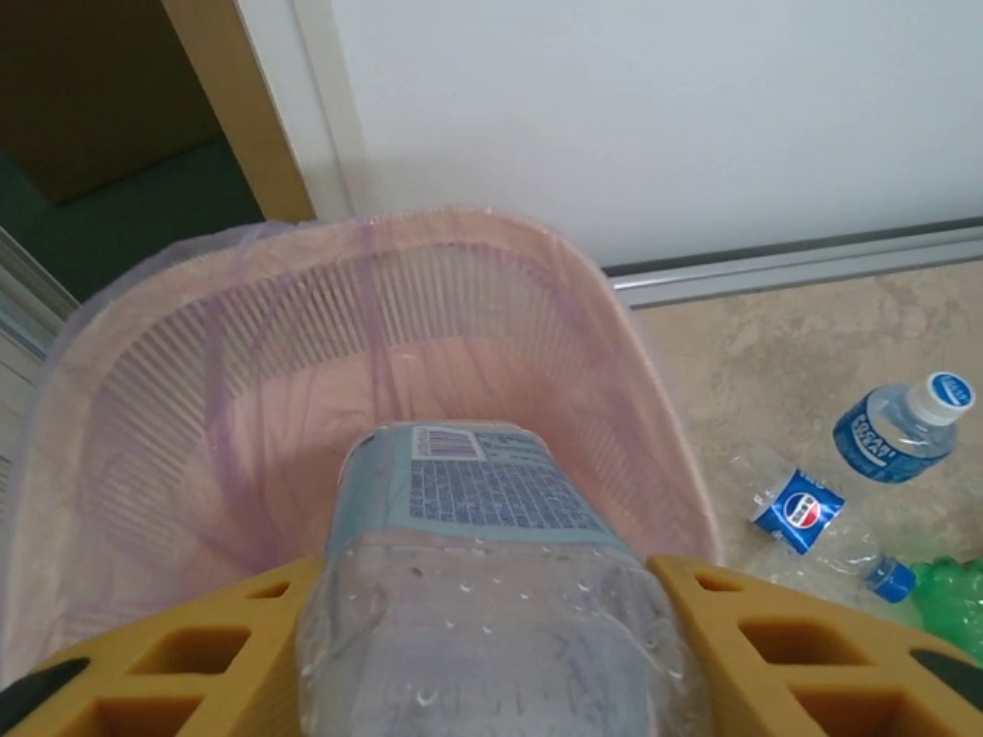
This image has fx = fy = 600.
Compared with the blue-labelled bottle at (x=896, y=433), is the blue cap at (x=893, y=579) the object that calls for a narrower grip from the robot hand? yes
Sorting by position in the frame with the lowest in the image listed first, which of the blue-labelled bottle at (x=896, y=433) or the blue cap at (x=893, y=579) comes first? the blue cap
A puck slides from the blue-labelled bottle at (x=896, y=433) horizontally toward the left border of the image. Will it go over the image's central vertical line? yes
